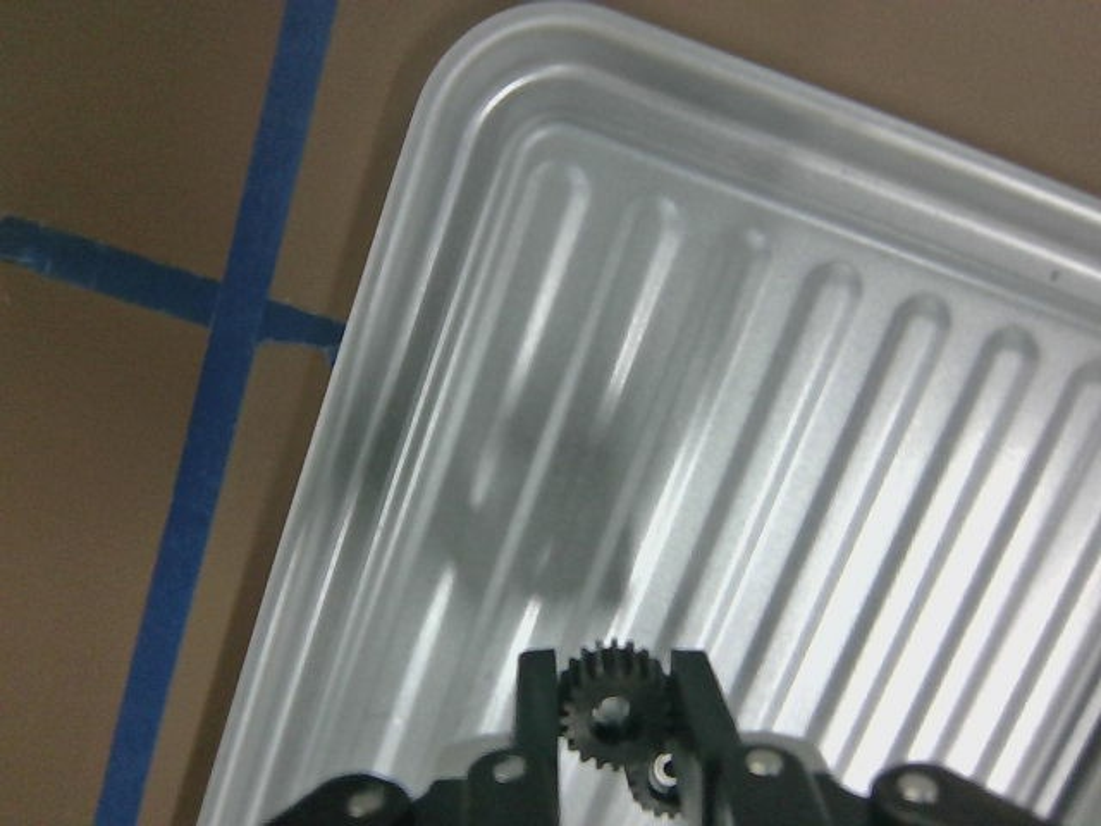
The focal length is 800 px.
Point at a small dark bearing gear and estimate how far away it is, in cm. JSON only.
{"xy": [613, 697], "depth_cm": 14.0}
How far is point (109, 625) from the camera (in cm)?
18.1
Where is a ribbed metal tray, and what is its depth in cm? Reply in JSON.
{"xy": [719, 365], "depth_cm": 17.0}
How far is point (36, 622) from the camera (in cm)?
18.1
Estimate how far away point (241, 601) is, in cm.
18.0
